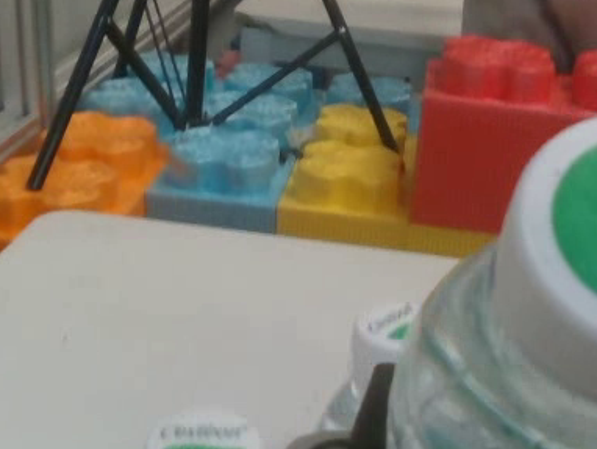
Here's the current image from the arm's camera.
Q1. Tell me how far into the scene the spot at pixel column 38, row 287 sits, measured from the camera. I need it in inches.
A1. 27.3

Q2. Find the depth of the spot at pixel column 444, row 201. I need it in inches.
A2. 41.0

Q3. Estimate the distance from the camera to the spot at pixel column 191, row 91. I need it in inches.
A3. 46.0

